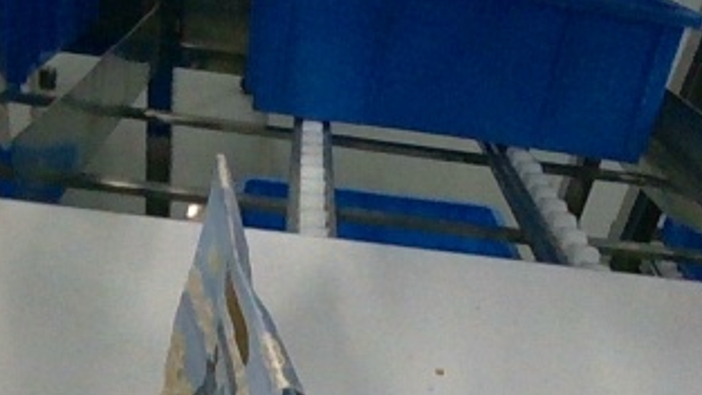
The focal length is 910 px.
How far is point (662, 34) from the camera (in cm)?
93.6
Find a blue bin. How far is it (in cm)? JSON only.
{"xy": [371, 30], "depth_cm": 93.3}
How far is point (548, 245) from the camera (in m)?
0.798
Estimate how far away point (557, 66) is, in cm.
94.6
